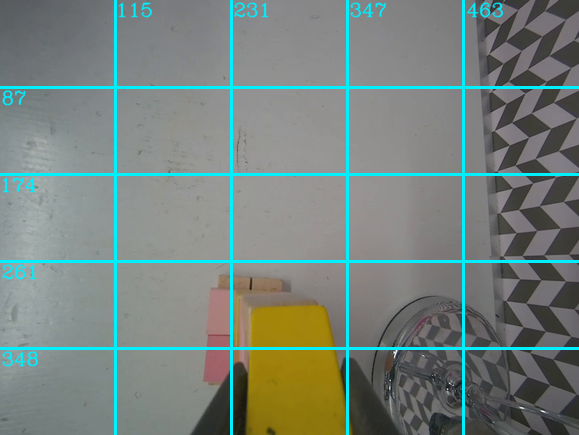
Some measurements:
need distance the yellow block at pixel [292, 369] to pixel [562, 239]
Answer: The distance is about 32.9 cm.
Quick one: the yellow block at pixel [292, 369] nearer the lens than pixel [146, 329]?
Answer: Yes
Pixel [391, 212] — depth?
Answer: Depth: 27.0 cm.
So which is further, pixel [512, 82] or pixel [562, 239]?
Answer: Pixel [512, 82] is further.
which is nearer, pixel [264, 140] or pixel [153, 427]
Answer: The nearer one is pixel [153, 427].
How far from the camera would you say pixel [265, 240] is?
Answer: The depth is 22.9 cm.
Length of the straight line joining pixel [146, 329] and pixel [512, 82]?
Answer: They're about 45.9 cm apart.
